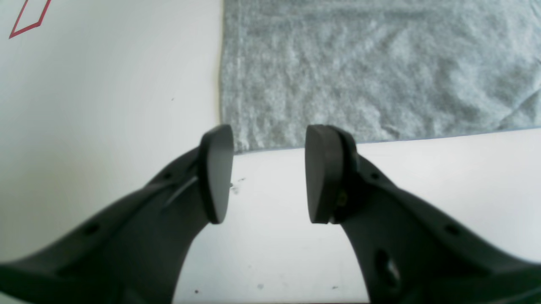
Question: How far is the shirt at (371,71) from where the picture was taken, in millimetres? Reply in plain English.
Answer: The shirt at (371,71) has a depth from the camera of 229mm.

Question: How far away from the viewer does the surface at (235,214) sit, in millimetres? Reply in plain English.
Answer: The surface at (235,214) is at a depth of 209mm.

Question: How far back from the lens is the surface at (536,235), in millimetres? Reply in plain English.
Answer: From the look of it, the surface at (536,235) is 170mm from the camera.

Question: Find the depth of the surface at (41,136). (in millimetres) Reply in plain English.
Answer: From the look of it, the surface at (41,136) is 270mm from the camera.

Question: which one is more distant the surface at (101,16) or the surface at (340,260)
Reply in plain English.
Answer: Ranking the surface at (101,16) and the surface at (340,260) by depth, the farther comes out as the surface at (101,16).

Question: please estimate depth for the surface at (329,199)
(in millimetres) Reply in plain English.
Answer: In camera coordinates, the surface at (329,199) has a depth of 88mm.

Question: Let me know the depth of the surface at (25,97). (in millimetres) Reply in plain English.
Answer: From the viewpoint of this photo, the surface at (25,97) is 295mm away.

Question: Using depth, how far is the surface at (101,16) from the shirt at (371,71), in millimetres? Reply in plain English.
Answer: The 3D distance between the surface at (101,16) and the shirt at (371,71) comes to 371mm.

